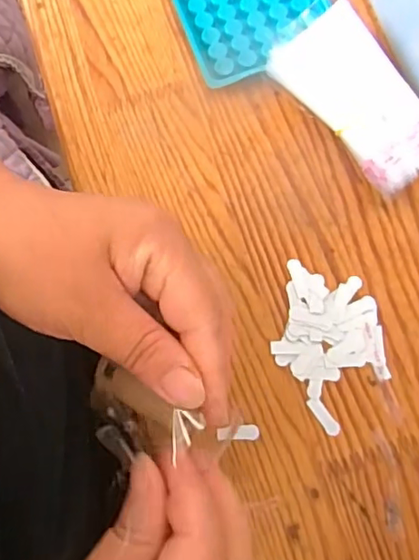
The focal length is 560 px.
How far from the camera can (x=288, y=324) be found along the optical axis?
1.057ft

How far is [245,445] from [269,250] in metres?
0.110

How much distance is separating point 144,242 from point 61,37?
21.0cm

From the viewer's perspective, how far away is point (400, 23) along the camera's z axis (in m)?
0.329

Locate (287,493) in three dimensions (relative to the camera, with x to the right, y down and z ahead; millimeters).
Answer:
(41, 112, 313)

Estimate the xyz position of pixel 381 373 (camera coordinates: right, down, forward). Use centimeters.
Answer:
(9.4, 5.0, 31.9)

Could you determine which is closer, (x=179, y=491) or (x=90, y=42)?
(x=179, y=491)

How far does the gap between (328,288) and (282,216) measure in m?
0.050

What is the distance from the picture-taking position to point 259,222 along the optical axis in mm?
333

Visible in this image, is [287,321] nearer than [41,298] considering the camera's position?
No

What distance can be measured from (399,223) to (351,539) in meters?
0.175

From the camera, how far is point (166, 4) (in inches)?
13.64

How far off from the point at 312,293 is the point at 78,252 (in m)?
0.161

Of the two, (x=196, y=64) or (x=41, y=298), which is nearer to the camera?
(x=41, y=298)

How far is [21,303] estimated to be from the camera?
0.214 meters

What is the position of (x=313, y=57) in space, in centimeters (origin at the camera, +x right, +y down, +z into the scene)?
(6.1, -13.3, 32.3)

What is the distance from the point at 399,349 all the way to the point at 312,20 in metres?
0.201

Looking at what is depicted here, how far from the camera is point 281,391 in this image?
31.9 centimetres

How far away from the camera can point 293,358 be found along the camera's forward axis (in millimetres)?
320

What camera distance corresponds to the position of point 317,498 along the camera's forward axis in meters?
0.314

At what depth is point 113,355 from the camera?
0.703ft
